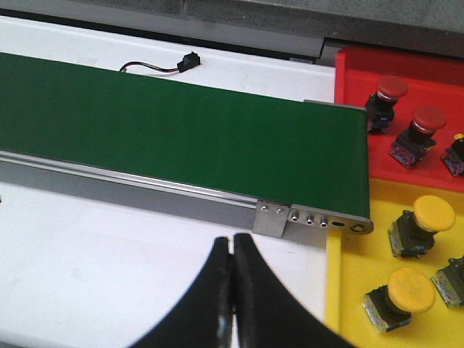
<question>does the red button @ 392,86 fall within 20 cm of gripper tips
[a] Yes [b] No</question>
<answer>b</answer>
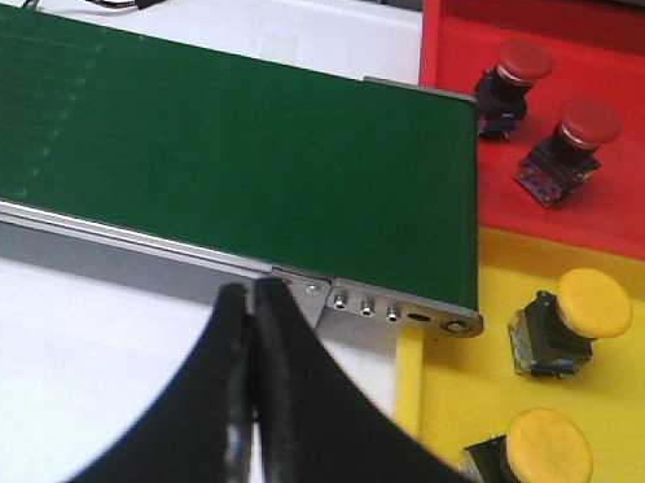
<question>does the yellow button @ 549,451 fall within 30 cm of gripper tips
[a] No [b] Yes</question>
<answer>b</answer>
